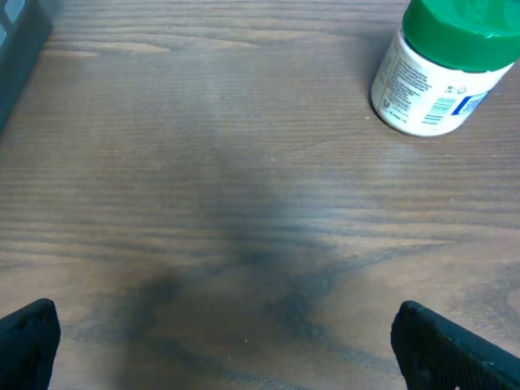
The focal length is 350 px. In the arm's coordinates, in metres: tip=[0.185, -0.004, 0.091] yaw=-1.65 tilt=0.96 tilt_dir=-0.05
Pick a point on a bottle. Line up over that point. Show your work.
Bottle: pixel (462, 39)
Spot straight below the gripper: (227, 354)
Error right in the picture: about 0.121 m
Error up in the picture: about 0.140 m
Picture right, in the arm's axes = (cos(yaw), sin(yaw)) = (cos(-1.65), sin(-1.65)) = (-0.079, -0.997)
Picture up, in the arm's axes = (-sin(yaw), cos(yaw)) = (0.997, -0.079)
Move = error right * picture right + error up * picture up = 0.121 * (-0.079, -0.997) + 0.140 * (0.997, -0.079) = (0.130, -0.132) m
Target = tip + move = (0.185, -0.004) + (0.130, -0.132) = (0.315, -0.136) m
Distance to move = sqrt(0.130^2 + (-0.132)^2) = 0.185 m
Lined up before moving (within 0.02 m)? 0.185 >= 0.02, so no
